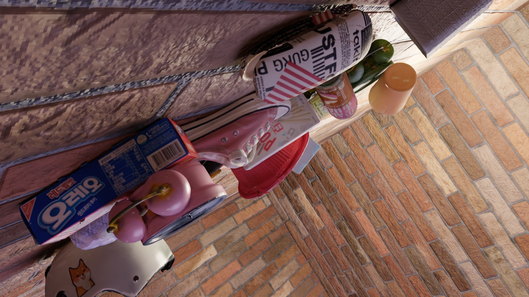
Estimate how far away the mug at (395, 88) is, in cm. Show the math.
Endpoints: (412, 66), (376, 112)
True size ~ 11.4 cm
Size in the image = sqrt((412 - 376)**2 + (112 - 66)**2) = 58 px
Focal length ~ 380 px
Depth = focal length * true size / size in the image = 380 * 11.4 / 58 = 74.7 cm
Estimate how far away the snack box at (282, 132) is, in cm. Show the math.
Endpoints: (244, 168), (318, 116)
True size ~ 15.8 cm
Size in the image = sqrt((318 - 244)**2 + (168 - 116)**2) = 90 px
Depth = focal length * true size / size in the image = 380 * 15.8 / 90 = 66.7 cm
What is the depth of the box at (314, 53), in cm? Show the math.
Endpoints: (242, 78), (367, 14)
True size ~ 16.1 cm
Size in the image = sqrt((367 - 242)**2 + (78 - 14)**2) = 140 px
Depth = focal length * true size / size in the image = 380 * 16.1 / 140 = 43.7 cm
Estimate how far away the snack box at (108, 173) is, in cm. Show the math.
Endpoints: (28, 229), (184, 133)
True size ~ 22.5 cm
Size in the image = sqrt((184 - 28)**2 + (229 - 133)**2) = 183 px
Depth = focal length * true size / size in the image = 380 * 22.5 / 183 = 46.7 cm
